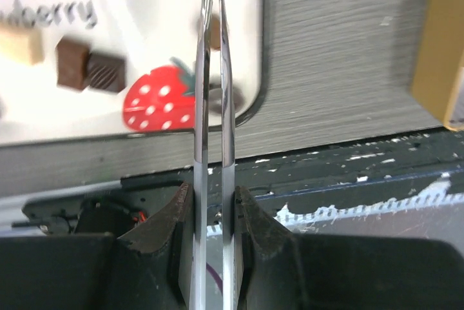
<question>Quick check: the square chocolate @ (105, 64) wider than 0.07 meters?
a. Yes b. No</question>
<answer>b</answer>
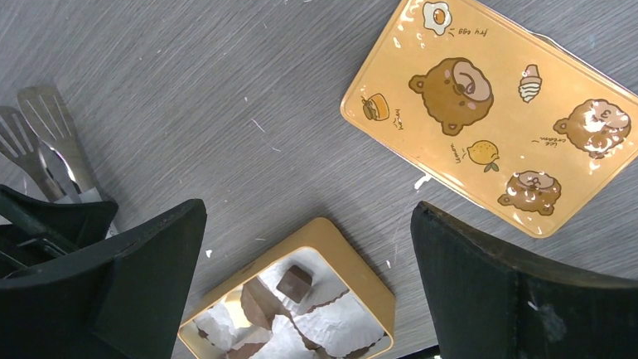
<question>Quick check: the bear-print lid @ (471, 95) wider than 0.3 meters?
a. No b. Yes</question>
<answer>a</answer>
